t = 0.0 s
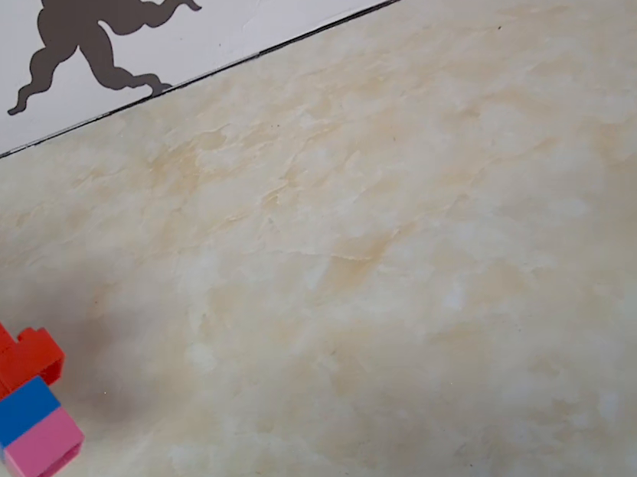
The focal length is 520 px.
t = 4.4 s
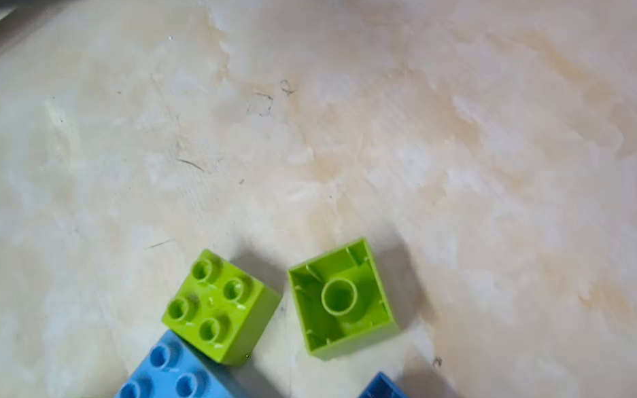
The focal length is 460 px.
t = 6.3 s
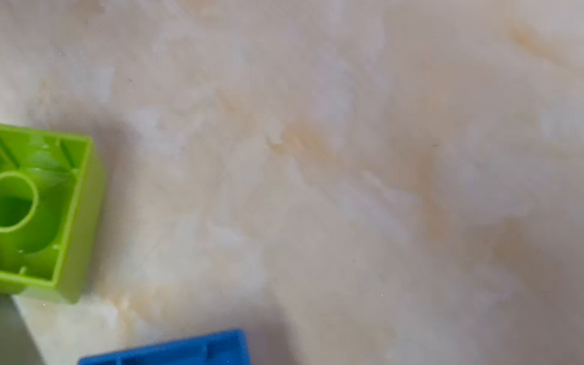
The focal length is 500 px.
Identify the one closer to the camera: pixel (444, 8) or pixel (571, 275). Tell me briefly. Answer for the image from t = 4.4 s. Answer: Pixel (571, 275).
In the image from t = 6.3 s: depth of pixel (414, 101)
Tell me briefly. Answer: 14.8 centimetres.
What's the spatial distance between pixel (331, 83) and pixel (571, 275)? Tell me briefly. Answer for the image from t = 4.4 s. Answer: Around 13.5 centimetres, point to point.
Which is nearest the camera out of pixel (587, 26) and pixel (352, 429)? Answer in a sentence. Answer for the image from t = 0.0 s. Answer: It looks like pixel (352, 429) is nearer.
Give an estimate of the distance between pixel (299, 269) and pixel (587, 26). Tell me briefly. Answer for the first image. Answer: Roughly 26.7 centimetres in a straight line.
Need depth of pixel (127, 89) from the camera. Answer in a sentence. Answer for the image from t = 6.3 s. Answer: I'd say 13.5 centimetres.
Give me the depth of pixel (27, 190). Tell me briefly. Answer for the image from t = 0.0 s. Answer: 49.2 centimetres, roughly.
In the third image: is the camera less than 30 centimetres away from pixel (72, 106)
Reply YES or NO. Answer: YES
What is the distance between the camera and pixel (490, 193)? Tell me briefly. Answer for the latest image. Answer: 14.1 centimetres.
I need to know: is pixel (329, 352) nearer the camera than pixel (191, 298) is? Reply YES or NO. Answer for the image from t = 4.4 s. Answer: YES
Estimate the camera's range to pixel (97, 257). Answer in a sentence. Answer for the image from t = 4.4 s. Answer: Pixel (97, 257) sits about 22.8 centimetres away.
